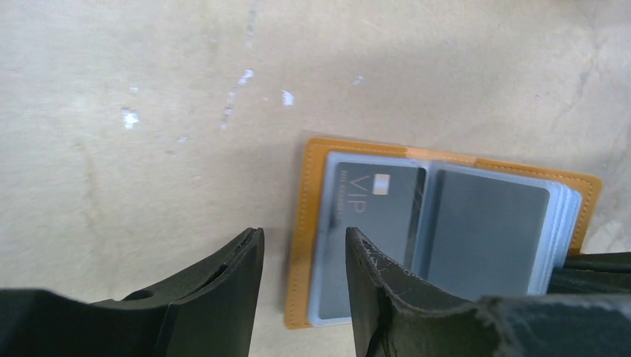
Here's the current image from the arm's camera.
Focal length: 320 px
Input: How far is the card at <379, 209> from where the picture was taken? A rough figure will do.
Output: approx. 0.18m
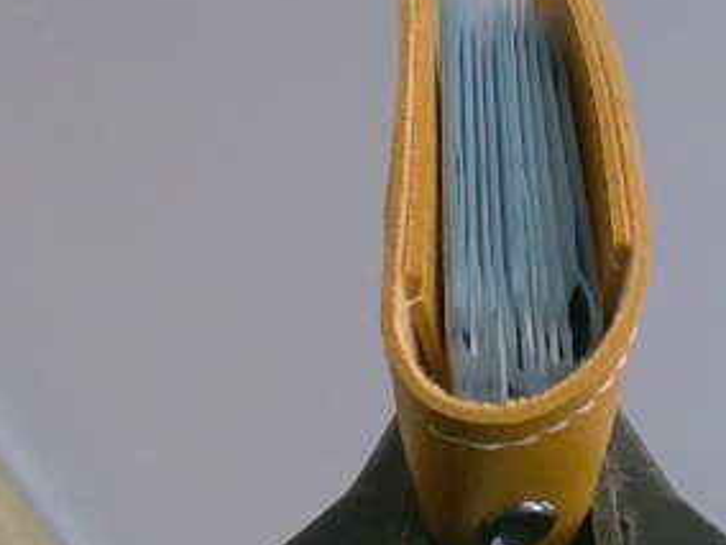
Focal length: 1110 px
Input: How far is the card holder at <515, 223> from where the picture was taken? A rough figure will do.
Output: approx. 0.10m
